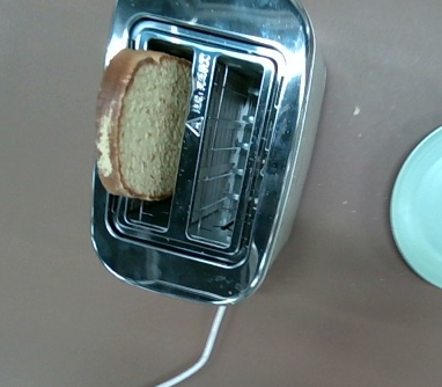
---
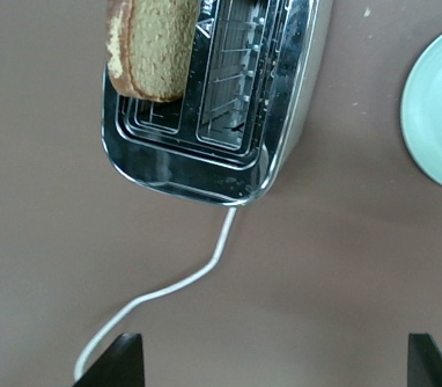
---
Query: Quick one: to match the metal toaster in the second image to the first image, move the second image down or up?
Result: down
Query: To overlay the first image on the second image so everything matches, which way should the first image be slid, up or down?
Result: up
